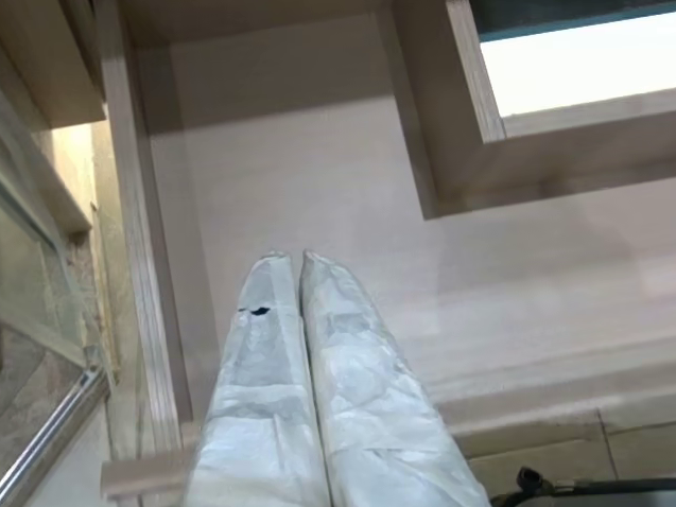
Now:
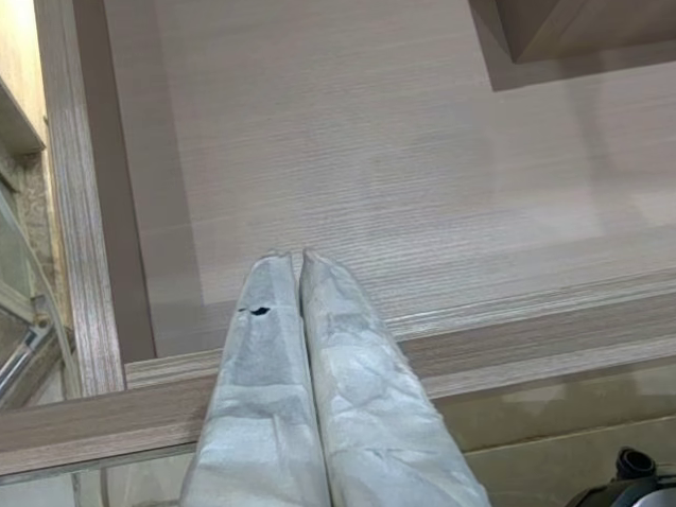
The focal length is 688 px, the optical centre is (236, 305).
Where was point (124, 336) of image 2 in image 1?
[178, 404]
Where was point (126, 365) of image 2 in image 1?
[182, 427]
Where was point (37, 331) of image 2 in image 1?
[89, 374]
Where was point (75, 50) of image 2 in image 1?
[147, 225]
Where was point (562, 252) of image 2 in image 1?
[472, 336]
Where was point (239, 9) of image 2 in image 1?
[247, 157]
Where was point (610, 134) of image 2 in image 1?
[509, 251]
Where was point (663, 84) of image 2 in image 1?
[547, 214]
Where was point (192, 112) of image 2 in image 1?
[214, 234]
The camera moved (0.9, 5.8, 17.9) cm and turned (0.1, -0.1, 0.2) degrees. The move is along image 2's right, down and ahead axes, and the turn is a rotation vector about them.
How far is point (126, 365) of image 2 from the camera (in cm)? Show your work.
In image 1: (182, 427)
Lens distortion: small
Without the rotation = (182, 427) rotated by (-0.1, 0.1, -0.2) degrees = (184, 428)
Parallax in y = 428 − 365 = 63 px
Pixels from centre = 428 − 305 = 123 px
Depth = (focal length × move down − pixels from centre × move ahead) / parallax = (688 × 5.8 − 123 × 17.9) / 63 = (3990.4 − 2201.7) / 63 = 1788.7 / 63 = 28.4 cm
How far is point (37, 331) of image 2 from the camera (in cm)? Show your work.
In image 1: (89, 374)
Lens distortion: small
Without the rotation = (89, 374) rotated by (-0.1, 0.1, -0.2) degrees = (90, 376)
Parallax in x = 90 − 37 = 53 px
Pixels from centre = 90 − 236 = -146 px
Depth = (focal length × move right − pixels from centre × move ahead) / parallax = (688 × 0.9 − (-146) × 17.9) / 53 = (619.2 − (-2613.4)) / 53 = 3232.6 / 53 = 61.0 cm
